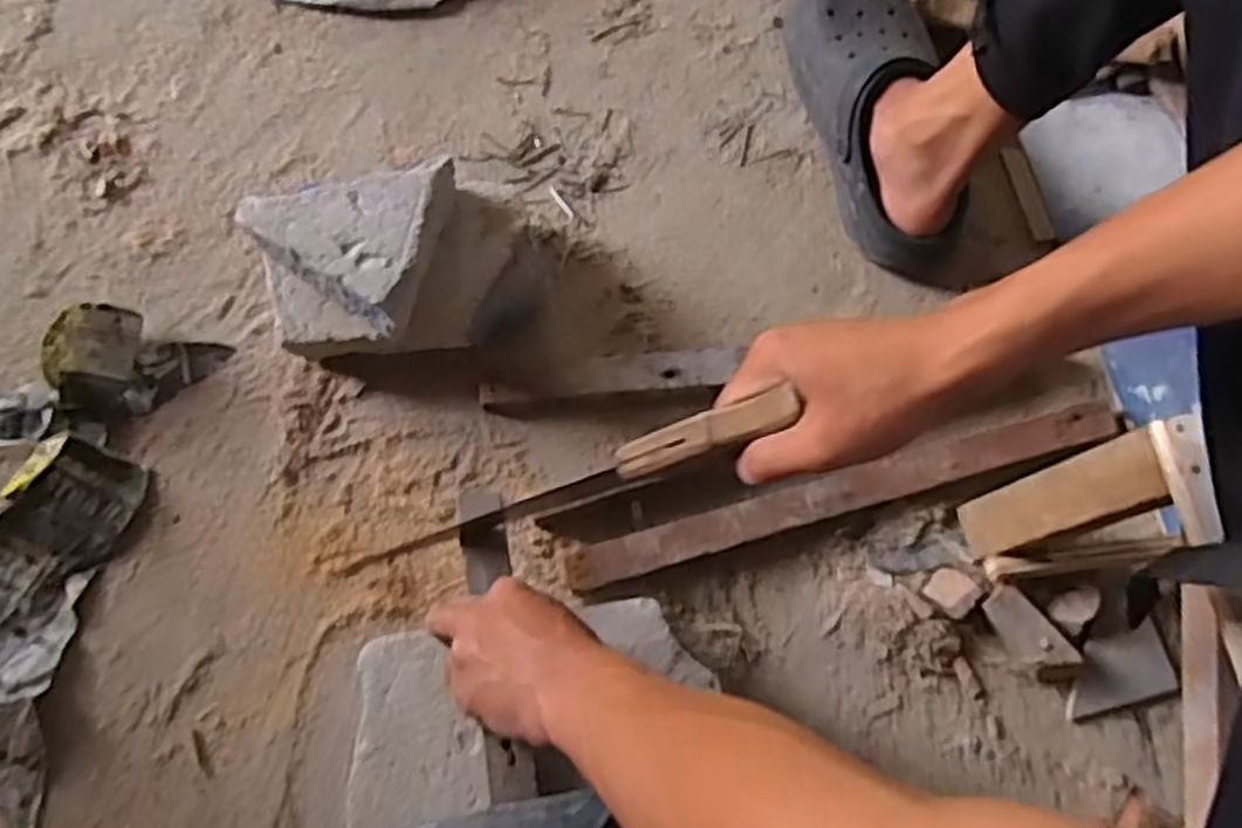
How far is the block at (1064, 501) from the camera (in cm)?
58.8
